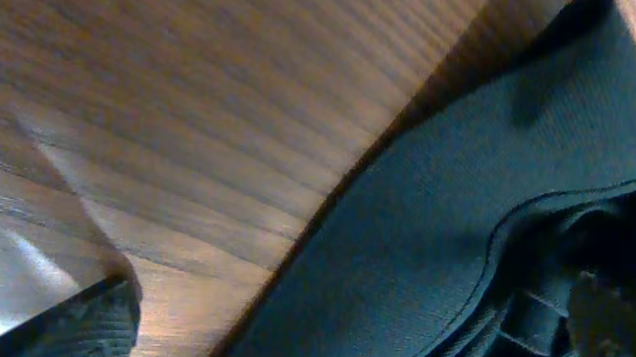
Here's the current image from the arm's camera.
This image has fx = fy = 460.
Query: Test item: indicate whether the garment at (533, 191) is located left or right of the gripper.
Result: Right.
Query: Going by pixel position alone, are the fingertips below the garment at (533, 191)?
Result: Yes.
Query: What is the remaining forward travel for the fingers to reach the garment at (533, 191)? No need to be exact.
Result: 4 centimetres.
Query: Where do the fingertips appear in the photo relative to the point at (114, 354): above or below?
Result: Above.
